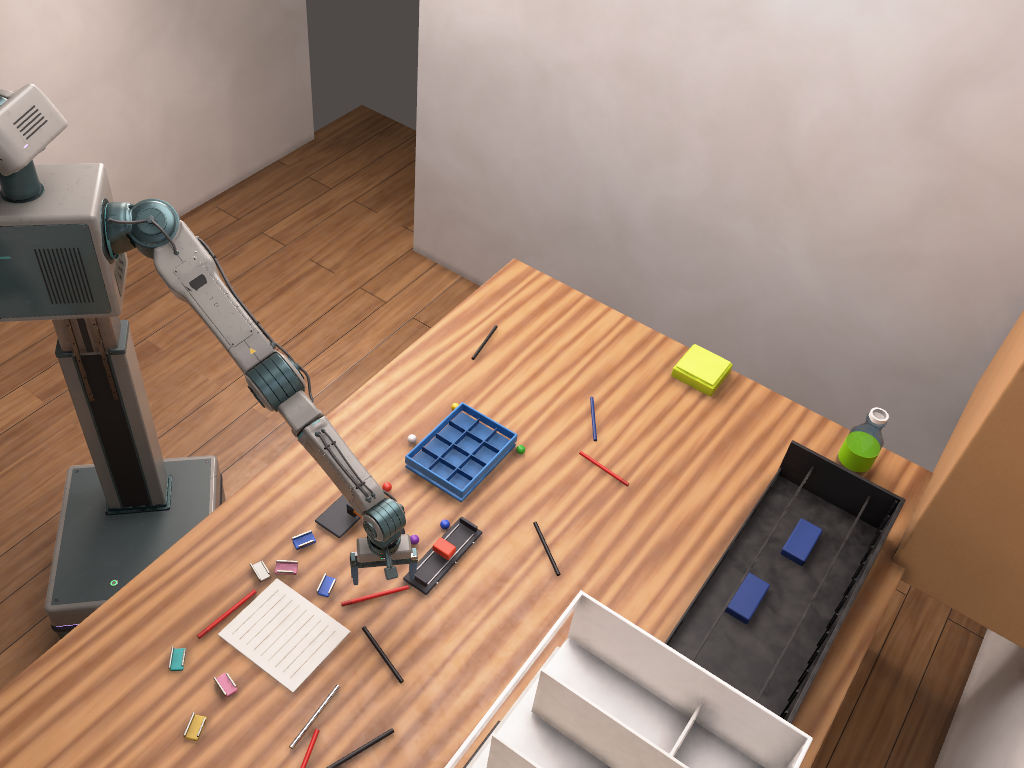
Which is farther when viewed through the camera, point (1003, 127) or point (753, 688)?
point (1003, 127)

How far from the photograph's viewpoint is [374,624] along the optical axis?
7.049 feet

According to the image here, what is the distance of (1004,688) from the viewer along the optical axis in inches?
100.49

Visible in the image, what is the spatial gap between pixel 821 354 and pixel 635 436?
1033mm

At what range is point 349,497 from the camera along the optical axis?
1967mm

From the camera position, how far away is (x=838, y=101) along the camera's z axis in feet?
9.103

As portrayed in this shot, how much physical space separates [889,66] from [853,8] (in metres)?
0.184

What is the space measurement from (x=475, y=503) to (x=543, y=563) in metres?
0.233

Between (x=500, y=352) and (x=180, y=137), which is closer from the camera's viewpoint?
(x=500, y=352)

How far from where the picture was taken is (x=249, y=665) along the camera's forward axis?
2.055m

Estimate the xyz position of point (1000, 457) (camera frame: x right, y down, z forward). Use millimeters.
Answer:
(1031, 155, 2053)

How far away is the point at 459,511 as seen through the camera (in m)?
2.382

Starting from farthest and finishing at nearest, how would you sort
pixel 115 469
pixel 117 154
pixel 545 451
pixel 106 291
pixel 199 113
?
pixel 199 113 → pixel 117 154 → pixel 115 469 → pixel 545 451 → pixel 106 291

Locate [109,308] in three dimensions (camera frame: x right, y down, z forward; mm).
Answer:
(-856, -161, 2068)

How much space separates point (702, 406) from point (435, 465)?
0.780 meters

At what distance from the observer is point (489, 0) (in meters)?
3.273

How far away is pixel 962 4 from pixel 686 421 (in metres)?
1.263

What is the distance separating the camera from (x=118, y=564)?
108.20 inches

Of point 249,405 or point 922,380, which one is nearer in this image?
point 922,380

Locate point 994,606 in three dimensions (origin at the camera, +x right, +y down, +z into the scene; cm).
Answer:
(113.7, 52.4, 229.2)

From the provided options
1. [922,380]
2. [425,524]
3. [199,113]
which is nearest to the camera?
[425,524]

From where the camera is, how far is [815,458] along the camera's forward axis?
7.965 feet

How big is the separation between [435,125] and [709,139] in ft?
3.788
